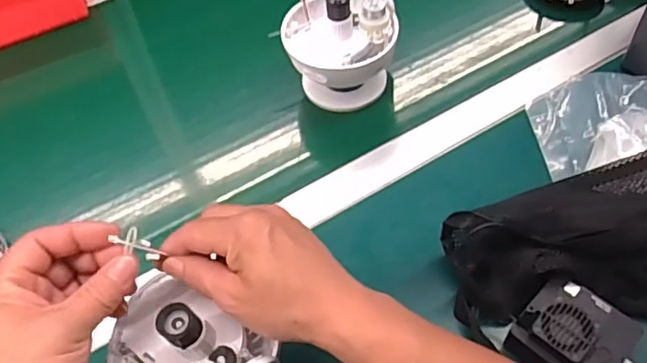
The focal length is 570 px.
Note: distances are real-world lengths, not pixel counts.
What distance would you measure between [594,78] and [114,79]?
2.187ft

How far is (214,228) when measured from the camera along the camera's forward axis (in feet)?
1.199

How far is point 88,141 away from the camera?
3.141ft

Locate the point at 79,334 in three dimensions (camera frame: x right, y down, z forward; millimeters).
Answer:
(-137, 87, 334)

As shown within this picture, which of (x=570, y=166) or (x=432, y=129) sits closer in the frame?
(x=570, y=166)

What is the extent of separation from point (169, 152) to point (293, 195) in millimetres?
561

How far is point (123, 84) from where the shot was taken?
89.7 cm

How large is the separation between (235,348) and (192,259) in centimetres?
7.3

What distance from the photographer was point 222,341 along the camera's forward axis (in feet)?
1.330

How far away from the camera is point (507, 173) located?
552 mm

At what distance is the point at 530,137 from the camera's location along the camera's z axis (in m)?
0.566

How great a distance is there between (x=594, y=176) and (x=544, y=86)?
0.157 metres

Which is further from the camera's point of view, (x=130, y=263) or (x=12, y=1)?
(x=12, y=1)

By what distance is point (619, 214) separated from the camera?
41.3 cm

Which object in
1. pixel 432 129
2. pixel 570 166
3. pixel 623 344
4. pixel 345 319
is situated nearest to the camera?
pixel 345 319

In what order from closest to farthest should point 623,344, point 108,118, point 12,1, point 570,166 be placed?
point 623,344
point 570,166
point 12,1
point 108,118

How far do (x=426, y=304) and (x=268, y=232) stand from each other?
18.4 centimetres

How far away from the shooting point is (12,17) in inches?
27.24

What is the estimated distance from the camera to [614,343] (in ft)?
1.353

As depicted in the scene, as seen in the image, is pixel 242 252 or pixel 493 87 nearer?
pixel 242 252

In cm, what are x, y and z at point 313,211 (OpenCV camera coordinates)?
(-0.8, 2.8, 54.3)

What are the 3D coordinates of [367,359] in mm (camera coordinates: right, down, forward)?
(26, 106, 338)

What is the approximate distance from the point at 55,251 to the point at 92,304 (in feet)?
0.151
